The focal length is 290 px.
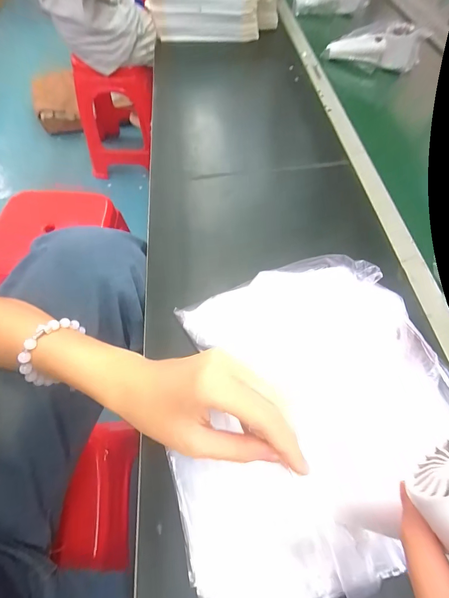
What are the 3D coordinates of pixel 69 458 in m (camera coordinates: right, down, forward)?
(-0.202, 0.208, 0.380)

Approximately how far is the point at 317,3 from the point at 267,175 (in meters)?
0.620

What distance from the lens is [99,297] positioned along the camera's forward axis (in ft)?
0.956

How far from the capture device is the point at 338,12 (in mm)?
728

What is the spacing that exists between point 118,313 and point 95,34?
1.122 metres

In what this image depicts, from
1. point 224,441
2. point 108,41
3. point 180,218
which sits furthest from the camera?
point 108,41

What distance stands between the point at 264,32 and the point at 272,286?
2.125ft

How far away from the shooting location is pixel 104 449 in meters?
0.536

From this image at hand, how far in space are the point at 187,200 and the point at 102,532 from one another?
550mm

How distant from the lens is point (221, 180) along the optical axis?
1.450 ft

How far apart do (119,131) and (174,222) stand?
1337 mm

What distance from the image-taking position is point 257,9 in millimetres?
600

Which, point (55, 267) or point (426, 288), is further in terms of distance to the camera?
point (426, 288)

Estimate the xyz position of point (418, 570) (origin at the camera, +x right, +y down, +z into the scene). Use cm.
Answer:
(8.6, 12.1, 13.0)

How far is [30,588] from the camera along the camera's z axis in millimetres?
313

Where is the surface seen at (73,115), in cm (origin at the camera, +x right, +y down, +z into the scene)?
(-73.4, -89.1, 141.6)

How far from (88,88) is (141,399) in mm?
1267

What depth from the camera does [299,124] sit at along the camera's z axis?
50.4 cm

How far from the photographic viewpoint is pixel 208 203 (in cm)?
47.6

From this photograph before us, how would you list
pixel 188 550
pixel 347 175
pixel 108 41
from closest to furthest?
pixel 188 550 < pixel 347 175 < pixel 108 41

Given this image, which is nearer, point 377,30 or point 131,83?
point 377,30

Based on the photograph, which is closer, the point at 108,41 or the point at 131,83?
the point at 108,41

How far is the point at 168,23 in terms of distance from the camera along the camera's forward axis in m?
0.610
